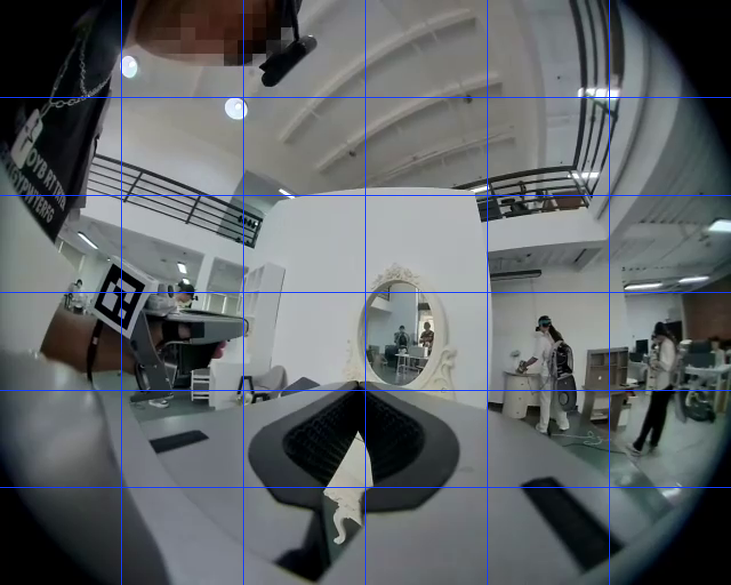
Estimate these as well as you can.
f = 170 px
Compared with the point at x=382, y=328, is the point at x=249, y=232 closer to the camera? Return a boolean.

False

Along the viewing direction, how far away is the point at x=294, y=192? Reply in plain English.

411.3 centimeters.

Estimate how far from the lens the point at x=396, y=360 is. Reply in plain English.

I'd estimate 90.3 centimeters.

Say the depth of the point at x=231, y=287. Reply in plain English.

Looks like 324.1 centimeters.

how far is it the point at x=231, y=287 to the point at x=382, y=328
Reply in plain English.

About 376.4 centimeters apart.

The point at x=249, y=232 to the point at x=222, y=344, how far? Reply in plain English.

Looks like 434.6 centimeters.

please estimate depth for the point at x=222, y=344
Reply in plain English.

Approximately 22.5 centimeters.

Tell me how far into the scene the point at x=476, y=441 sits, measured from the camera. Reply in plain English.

I'd say 4.6 centimeters.

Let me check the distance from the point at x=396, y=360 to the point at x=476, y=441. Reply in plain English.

Just about 91.9 centimeters.

